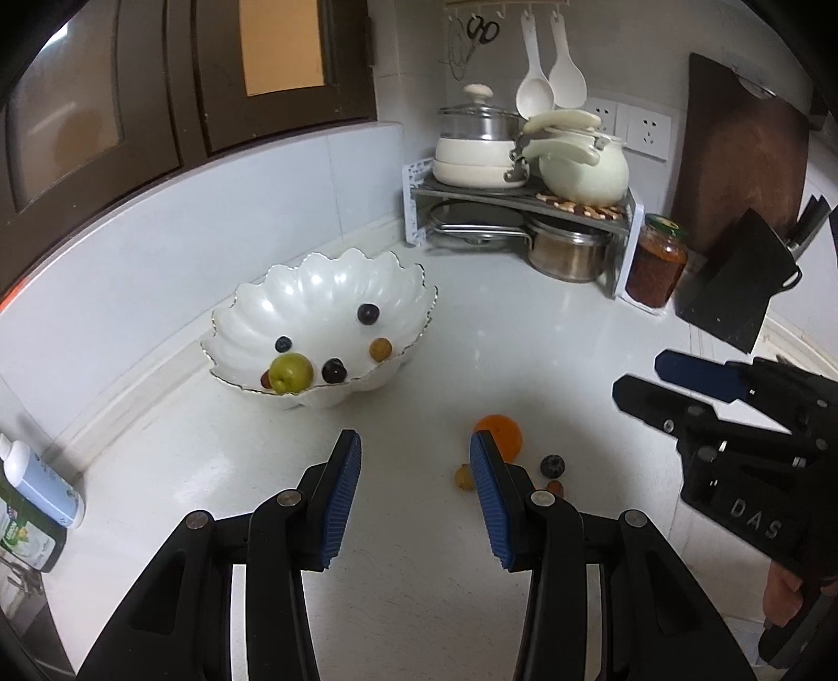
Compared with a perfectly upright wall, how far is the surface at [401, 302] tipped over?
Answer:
44°.
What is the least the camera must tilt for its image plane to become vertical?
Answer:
40°.
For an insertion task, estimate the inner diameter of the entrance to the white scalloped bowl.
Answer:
26 centimeters.
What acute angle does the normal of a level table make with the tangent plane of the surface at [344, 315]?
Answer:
85°.
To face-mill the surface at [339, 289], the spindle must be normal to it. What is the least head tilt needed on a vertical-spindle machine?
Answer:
44°.
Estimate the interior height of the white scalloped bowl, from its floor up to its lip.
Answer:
6 centimeters.
